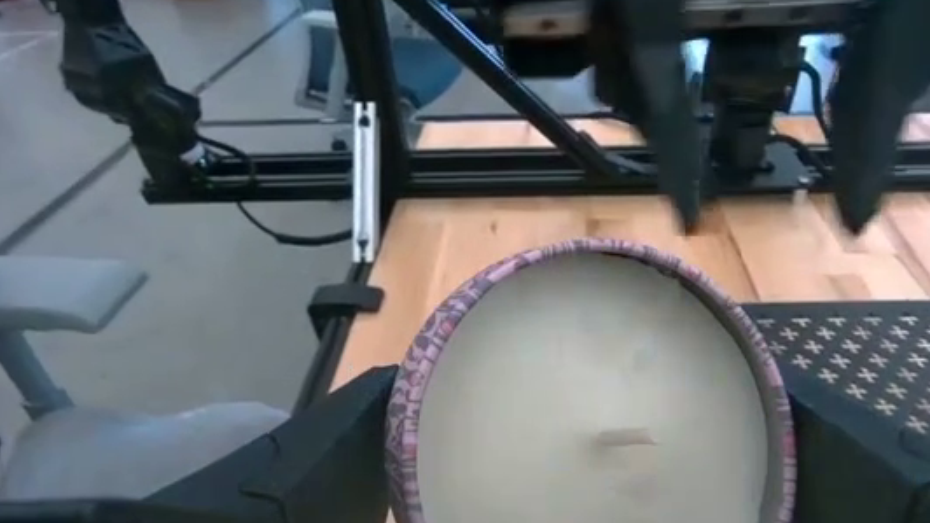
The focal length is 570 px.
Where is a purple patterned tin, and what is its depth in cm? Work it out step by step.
Pixel: (593, 462)
Opposite edges: (388, 419), (789, 419)
Span in the image = 789 - 388 = 401 px
Actual span ≈ 5.7 cm
Depth = focal length · actual span / span in the image = 570 · 5.7 / 401 = 8.1 cm
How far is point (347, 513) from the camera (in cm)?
7.6
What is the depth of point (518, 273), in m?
0.086
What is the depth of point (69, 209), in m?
1.748
